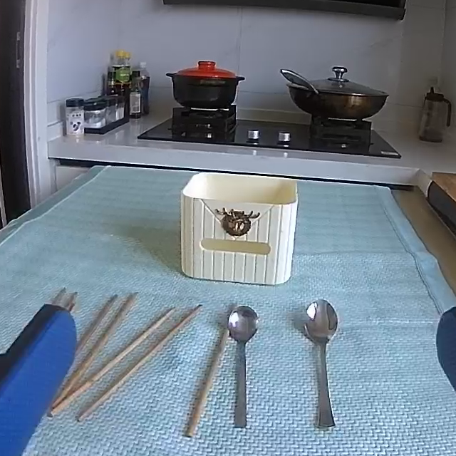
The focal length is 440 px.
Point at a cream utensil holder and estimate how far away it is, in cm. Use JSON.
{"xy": [239, 223], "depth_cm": 59.1}
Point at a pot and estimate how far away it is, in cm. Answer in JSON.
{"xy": [334, 97], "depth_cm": 123.5}
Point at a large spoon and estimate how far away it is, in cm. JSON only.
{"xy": [244, 319], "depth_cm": 49.6}
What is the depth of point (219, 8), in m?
1.570
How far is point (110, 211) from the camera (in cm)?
84.2
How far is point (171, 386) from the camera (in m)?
0.400
